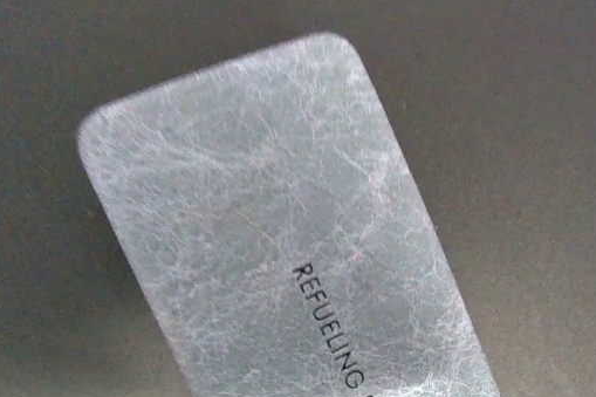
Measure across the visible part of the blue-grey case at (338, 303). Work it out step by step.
Actual span ≈ 6.5 cm
Edges: (181, 371), (445, 257)
Apparent span = √((445 − 181)² + (371 − 257)²) = 288 px
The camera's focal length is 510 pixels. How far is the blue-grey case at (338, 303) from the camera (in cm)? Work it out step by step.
Depth = focal length × actual span / apparent span = 510 × 6.5 / 288 = 11.5 cm
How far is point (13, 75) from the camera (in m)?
0.129
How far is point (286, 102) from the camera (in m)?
0.113
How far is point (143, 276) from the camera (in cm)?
10.6
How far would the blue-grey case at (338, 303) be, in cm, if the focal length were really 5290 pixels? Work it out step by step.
Depth = focal length × actual span / apparent span = 5290 × 6.5 / 288 = 119.4 cm
